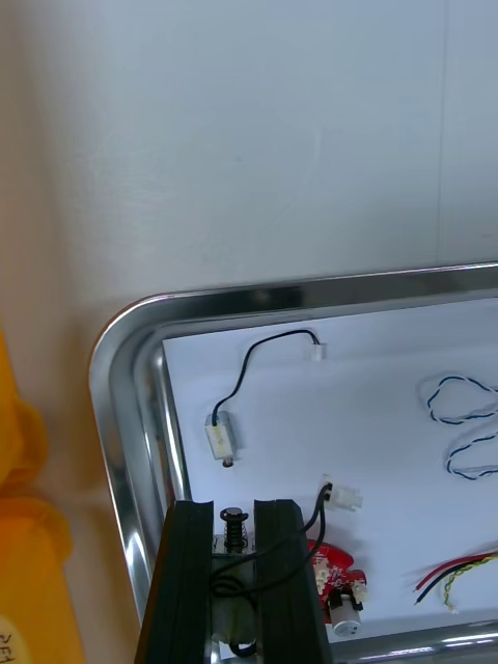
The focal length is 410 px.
Query: Which one's further back, point <168, 405> or the metal tray at <126, 342>?
Result: Point <168, 405>.
Query: Which one's further back, point <94, 397> or point <242, 359>?
Result: Point <242, 359>.
Query: camera to point <150, 343> distance pls
(in inches)
Result: 7.4 inches.
Query: Tell me how far into the scene point <237, 166> sits, measured from the camera. (in inches)
Result: 7.0 inches.
Query: What's the depth of point <58, 164> in this frame, in inches?
Result: 6.9 inches.
Query: Distance of point <56, 16> from camera < 11 inches? Yes or no?
Result: Yes.
Query: Length of the straight line joining the metal tray at <126, 342> and point <237, 166>, in inches?
Result: 3.5 inches.
Query: What's the 3D distance point <56, 16> to point <58, 164>, in inches?
Result: 2.2 inches.
